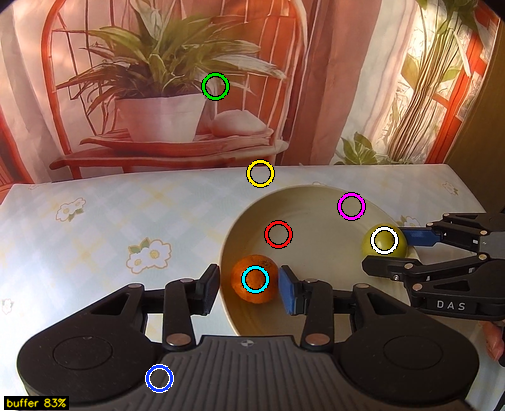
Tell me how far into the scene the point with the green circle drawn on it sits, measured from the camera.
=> roughly 0.302 metres
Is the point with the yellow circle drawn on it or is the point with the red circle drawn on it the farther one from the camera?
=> the point with the yellow circle drawn on it
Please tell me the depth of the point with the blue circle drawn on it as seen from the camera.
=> roughly 0.043 metres
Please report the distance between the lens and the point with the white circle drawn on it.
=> roughly 0.184 metres
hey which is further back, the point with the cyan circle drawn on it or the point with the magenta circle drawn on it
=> the point with the magenta circle drawn on it
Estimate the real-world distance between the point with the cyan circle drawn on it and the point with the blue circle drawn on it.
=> roughly 0.117 metres
